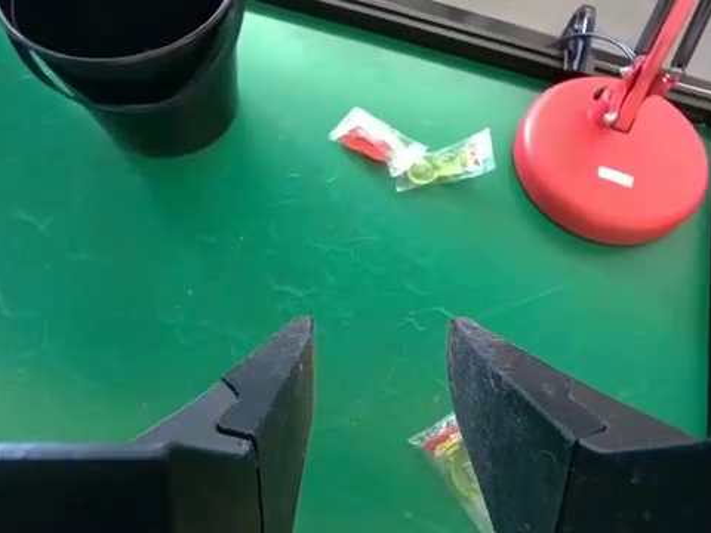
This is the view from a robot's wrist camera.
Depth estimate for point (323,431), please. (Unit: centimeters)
It's about 30.7 centimeters away.

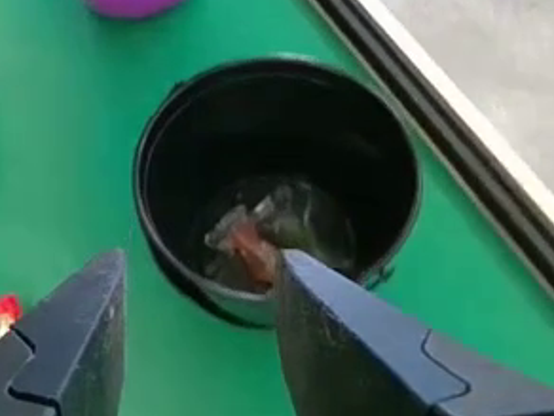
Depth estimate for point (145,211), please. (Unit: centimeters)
It's about 31.4 centimeters away.

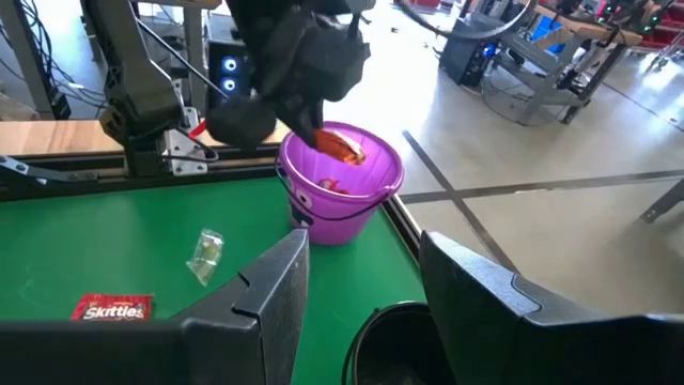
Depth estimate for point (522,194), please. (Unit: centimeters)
It's about 223.0 centimeters away.

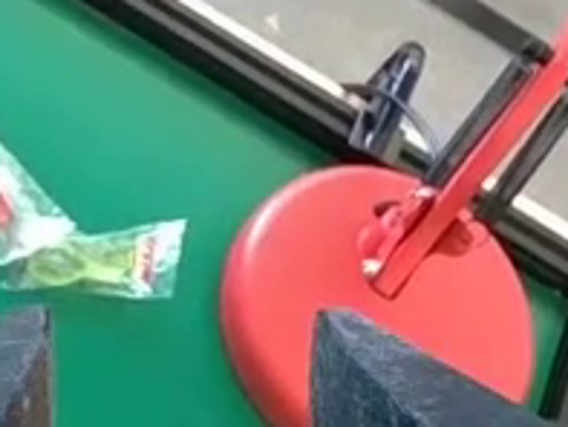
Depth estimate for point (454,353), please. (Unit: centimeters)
It's about 43.7 centimeters away.

